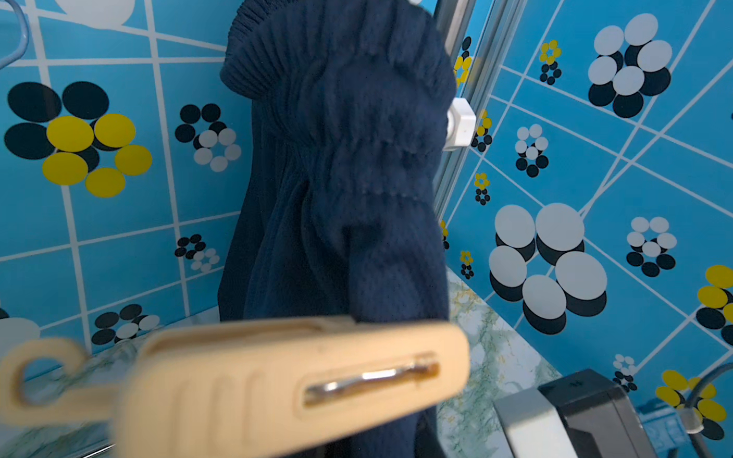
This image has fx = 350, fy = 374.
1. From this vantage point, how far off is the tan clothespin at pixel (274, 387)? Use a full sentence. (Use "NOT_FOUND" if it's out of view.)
The range from the camera to the tan clothespin at pixel (274, 387) is 0.058 m.
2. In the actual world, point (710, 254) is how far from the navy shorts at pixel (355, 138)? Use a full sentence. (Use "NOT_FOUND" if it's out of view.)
The Euclidean distance from point (710, 254) to the navy shorts at pixel (355, 138) measures 0.587 m.
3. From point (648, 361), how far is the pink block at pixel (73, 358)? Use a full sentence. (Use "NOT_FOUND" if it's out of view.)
NOT_FOUND
